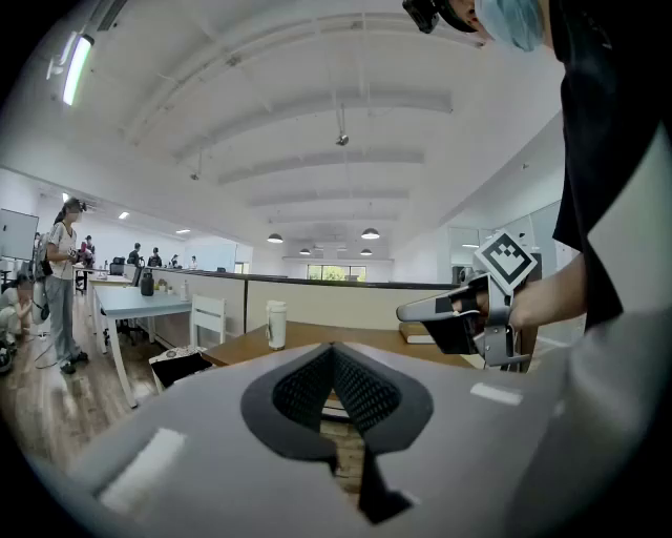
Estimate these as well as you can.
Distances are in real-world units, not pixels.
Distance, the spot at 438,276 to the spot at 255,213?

Approx. 20.4ft

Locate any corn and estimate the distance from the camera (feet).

I can't spot any corn.

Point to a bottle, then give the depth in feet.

276,324, 1.9ft

